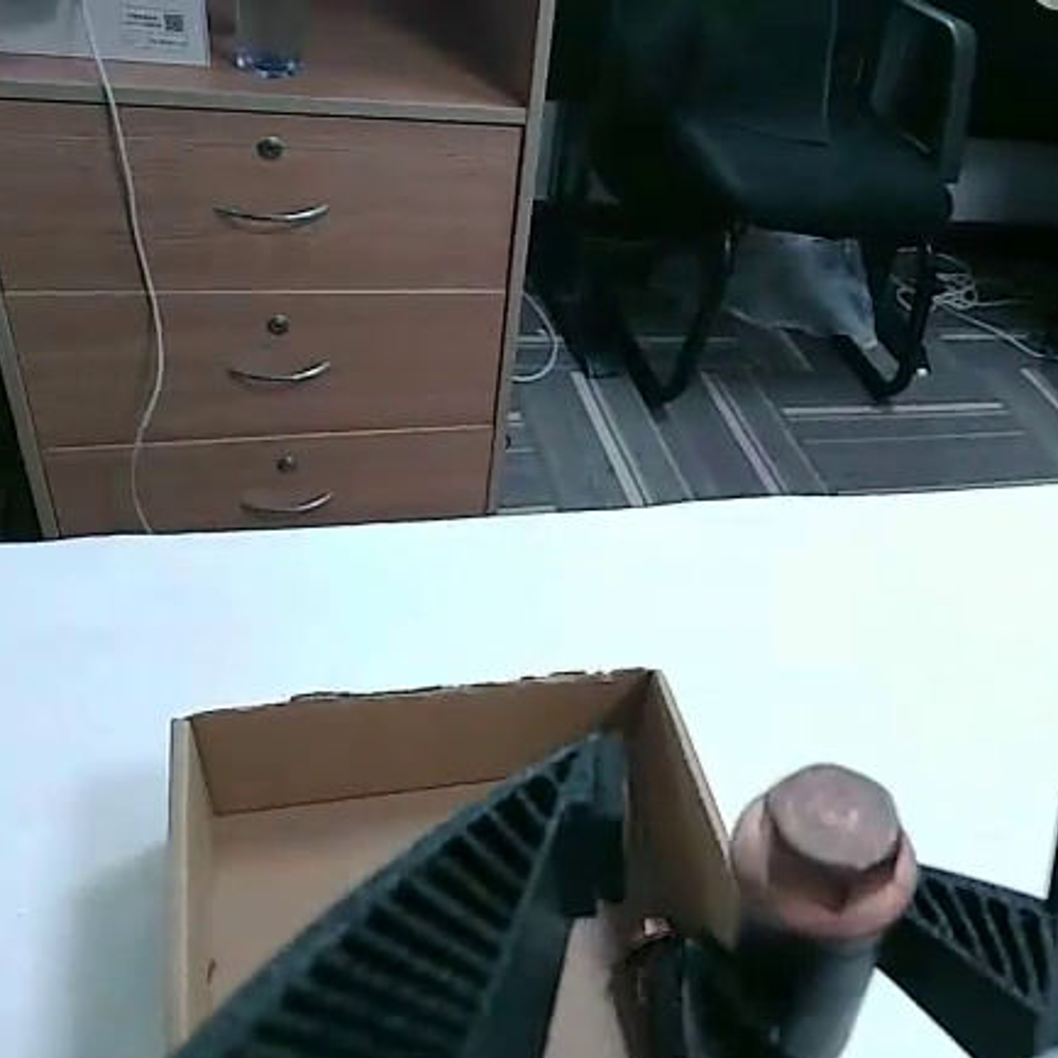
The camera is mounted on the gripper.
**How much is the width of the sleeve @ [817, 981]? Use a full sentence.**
The real width of the sleeve @ [817, 981] is roughly 0.7 in.

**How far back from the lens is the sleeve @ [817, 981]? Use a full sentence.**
The sleeve @ [817, 981] appears at a camera distance of 5.2 in.

